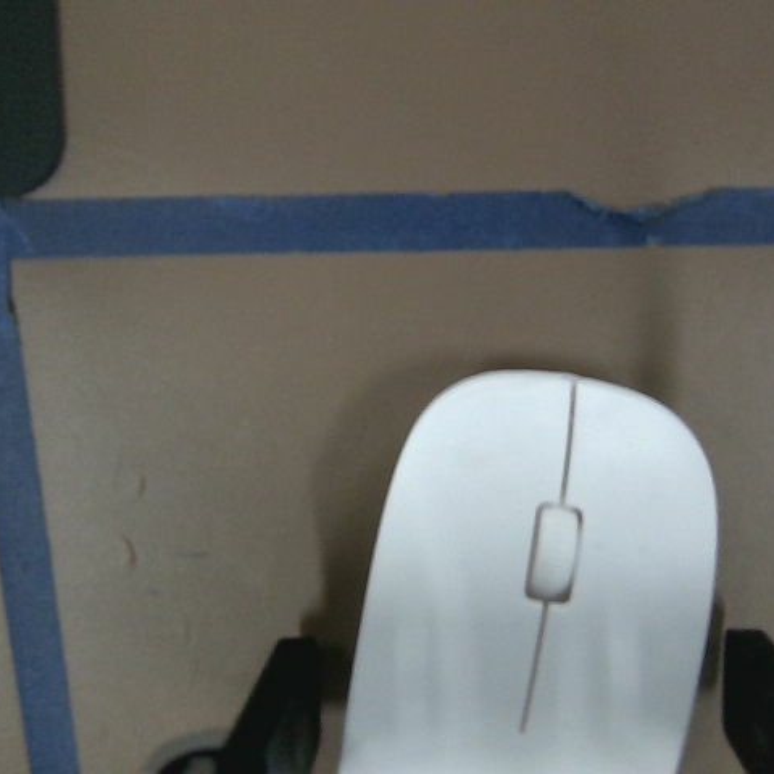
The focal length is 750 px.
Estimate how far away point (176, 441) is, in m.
0.136
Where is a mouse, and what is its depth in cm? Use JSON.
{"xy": [534, 613], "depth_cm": 12.0}
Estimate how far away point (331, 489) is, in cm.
13.9
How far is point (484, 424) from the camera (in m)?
0.120
